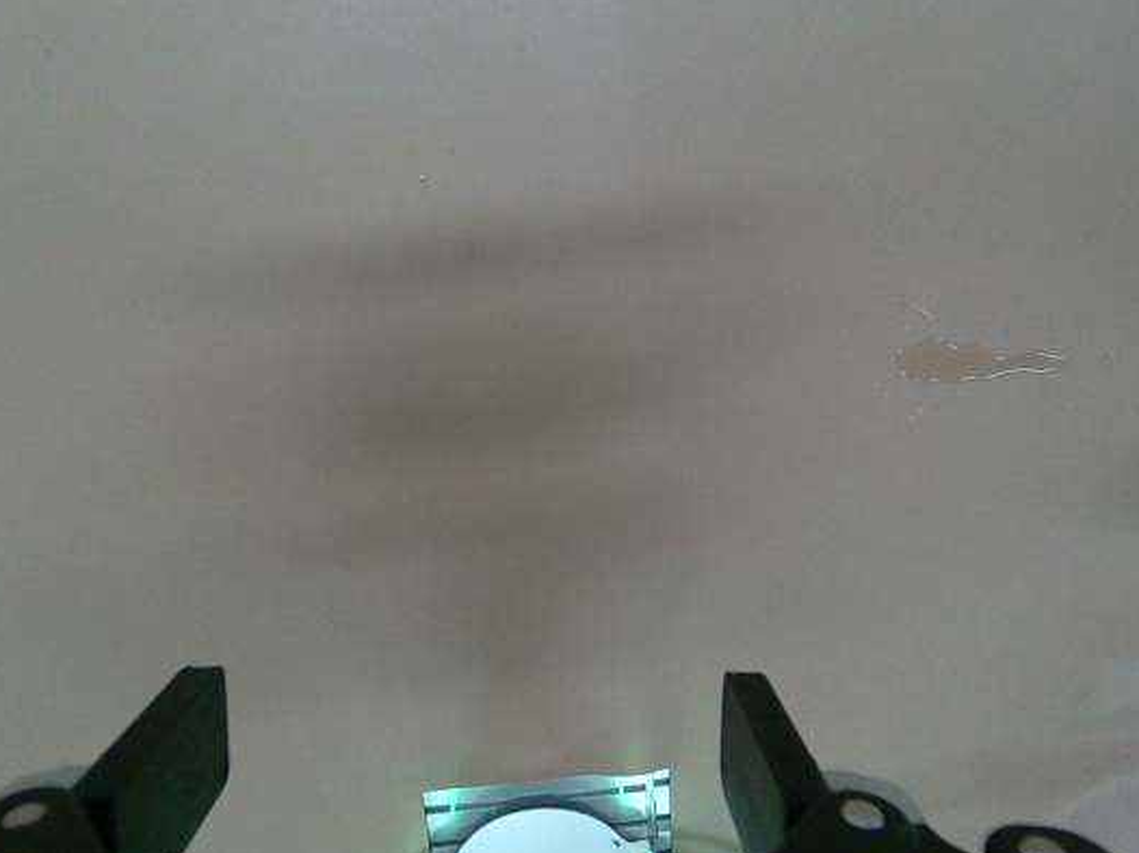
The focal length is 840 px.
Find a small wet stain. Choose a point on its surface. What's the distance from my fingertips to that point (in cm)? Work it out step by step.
Where the fingertips would meet: pixel (478, 690), depth ≈ 16.4 cm
Small wet stain: pixel (936, 358), depth ≈ 53.9 cm
Ahead = object depth − fingertip depth = 53.9 − 16.4 = 37.5 cm
Right of the fingertips ≈ 27.2 cm
Down from the fingertips ≈ -7.2 cm
Straight-line distance = √(ahead² + right² + down²) = √(37.5² + 27.2² + (-7.2)²) = 46.9 cm
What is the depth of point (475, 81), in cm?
46.5
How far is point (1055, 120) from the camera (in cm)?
48.9
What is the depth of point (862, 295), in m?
0.52
